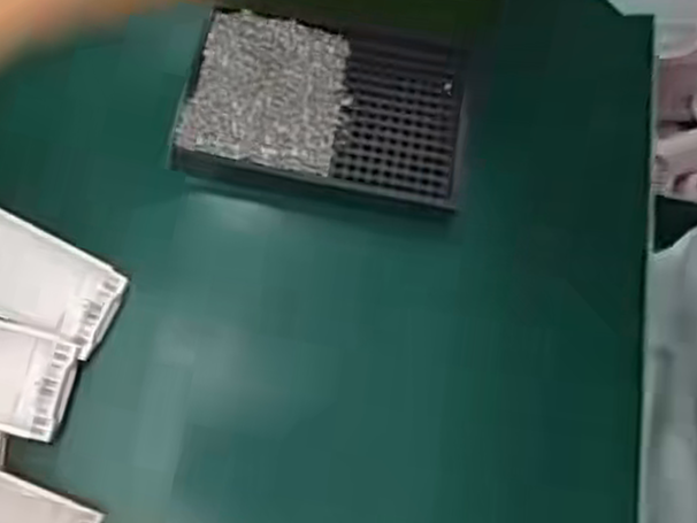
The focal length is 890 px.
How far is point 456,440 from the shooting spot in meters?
0.567

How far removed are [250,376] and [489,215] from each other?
17.0cm

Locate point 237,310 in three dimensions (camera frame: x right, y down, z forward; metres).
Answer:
(-0.068, 0.029, 0.548)

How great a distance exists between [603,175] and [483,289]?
0.094 m

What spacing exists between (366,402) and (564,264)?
14.0 cm

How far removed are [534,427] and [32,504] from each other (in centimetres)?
30.5

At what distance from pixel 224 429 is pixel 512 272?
0.193 metres

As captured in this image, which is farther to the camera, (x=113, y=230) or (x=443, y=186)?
(x=113, y=230)

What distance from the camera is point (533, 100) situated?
1.622 ft

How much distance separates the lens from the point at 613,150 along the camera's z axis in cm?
51.0

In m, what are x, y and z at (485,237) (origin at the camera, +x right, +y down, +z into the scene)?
(0.076, -0.016, 0.542)

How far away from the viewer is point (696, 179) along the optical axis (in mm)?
971

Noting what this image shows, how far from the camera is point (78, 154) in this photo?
0.499 m

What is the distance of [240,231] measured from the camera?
1.767 feet

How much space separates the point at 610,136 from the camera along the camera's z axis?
0.505m

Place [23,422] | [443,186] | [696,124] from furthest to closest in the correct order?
[696,124] → [443,186] → [23,422]

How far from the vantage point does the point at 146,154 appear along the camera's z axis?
509mm

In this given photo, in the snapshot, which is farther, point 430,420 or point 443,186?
point 430,420

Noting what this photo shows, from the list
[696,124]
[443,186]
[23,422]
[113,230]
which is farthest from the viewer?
[696,124]

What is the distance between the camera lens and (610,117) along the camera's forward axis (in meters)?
0.498

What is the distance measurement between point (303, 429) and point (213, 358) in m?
0.068

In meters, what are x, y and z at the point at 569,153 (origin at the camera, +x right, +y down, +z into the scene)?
(0.117, -0.061, 0.513)

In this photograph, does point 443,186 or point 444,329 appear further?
point 444,329
